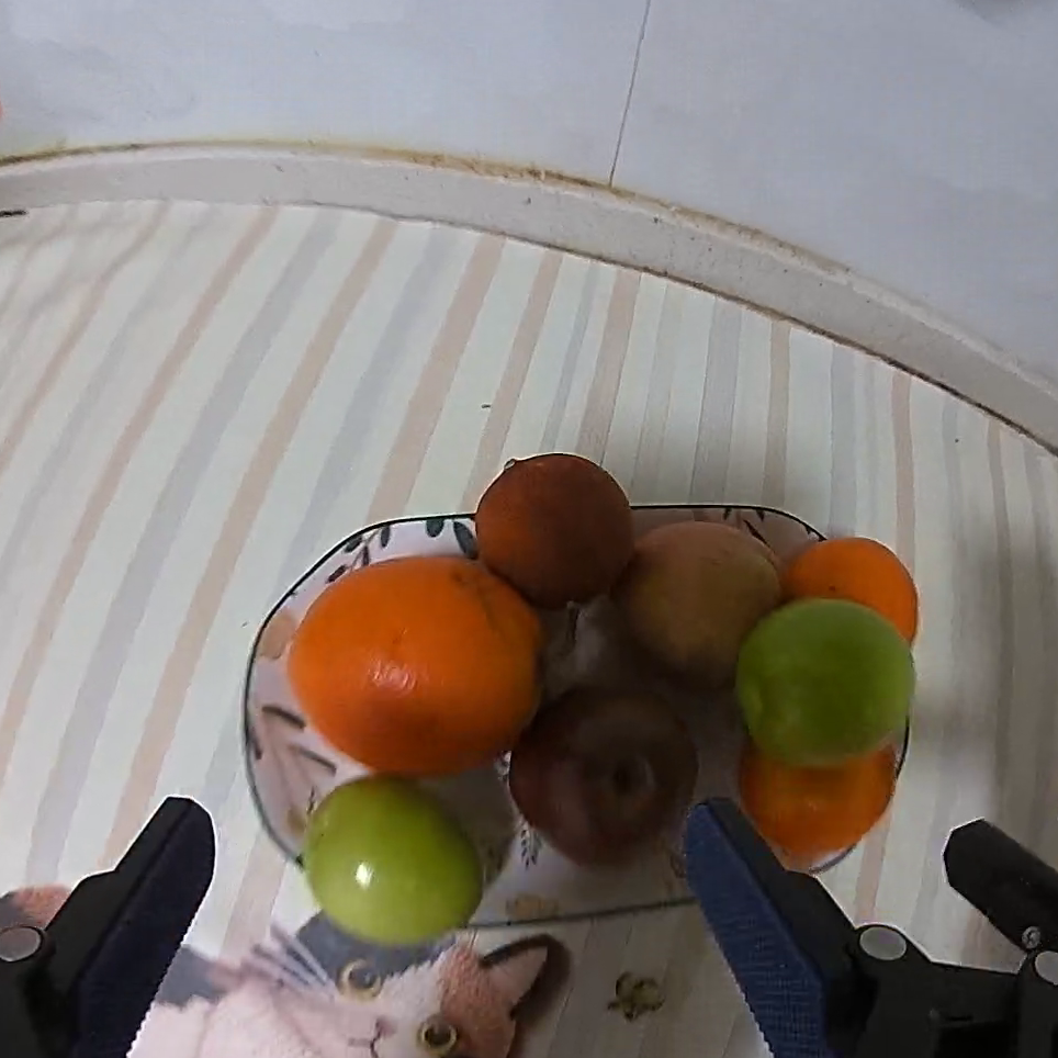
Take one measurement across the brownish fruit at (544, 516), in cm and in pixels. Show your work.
Real size ≈ 5.4 cm
Opposite edges: (496, 477), (617, 576)
Size in the image = √((617 − 496)² + (576 − 477)²) = 156 px
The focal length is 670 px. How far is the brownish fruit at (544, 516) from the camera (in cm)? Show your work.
Distance = focal length × real size / size in the image = 670 × 5.4 / 156 = 23.2 cm
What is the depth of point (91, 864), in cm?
25.1
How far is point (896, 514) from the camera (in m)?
0.299
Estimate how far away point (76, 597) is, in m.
0.286
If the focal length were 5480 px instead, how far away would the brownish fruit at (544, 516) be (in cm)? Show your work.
Distance = focal length × real size / size in the image = 5480 × 5.4 / 156 = 189.7 cm
